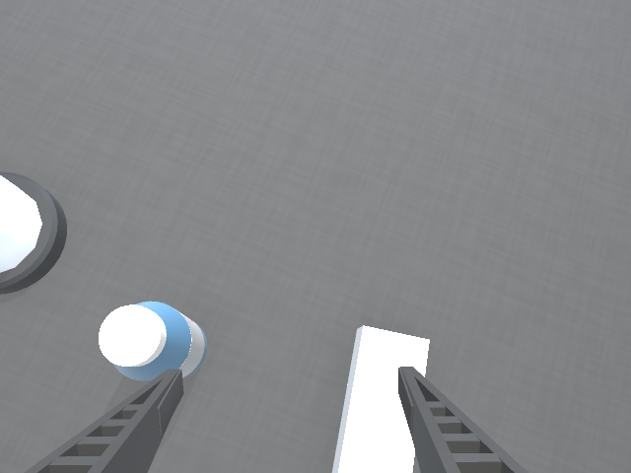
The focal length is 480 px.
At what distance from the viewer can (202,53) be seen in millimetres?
422

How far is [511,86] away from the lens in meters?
0.439

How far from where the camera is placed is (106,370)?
1.129 feet

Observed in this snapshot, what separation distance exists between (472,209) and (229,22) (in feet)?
0.892

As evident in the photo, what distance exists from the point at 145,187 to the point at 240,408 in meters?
0.186

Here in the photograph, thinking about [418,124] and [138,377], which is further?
[418,124]

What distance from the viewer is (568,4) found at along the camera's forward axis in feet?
1.546

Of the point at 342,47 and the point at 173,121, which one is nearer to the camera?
the point at 173,121

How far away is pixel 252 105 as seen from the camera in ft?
1.352

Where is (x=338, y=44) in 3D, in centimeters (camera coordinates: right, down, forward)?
(2.1, -17.4, 43.7)

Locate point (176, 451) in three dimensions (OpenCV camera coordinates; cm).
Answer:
(-9.6, 14.9, 33.3)

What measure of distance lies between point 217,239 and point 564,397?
0.957 feet

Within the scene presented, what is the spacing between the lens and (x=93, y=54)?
1.356ft

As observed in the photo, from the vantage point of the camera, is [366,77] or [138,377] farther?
[366,77]

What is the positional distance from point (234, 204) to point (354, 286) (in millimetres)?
116

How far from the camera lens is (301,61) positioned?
428 millimetres

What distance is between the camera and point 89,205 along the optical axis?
1.235 ft
